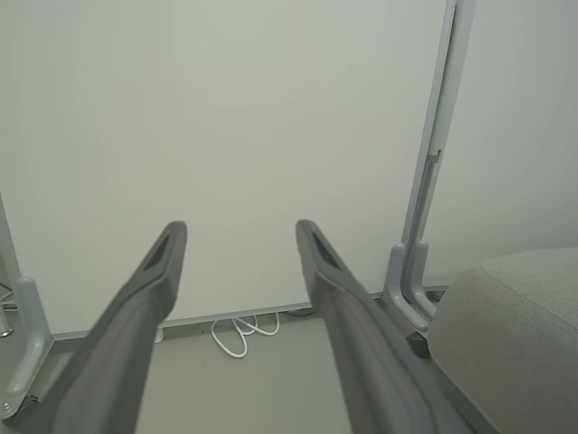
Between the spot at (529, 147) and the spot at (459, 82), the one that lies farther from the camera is the spot at (529, 147).
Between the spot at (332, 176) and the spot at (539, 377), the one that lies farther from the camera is the spot at (332, 176).
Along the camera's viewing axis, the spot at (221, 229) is 69.5 cm out.
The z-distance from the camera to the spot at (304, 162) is 70.0 cm.
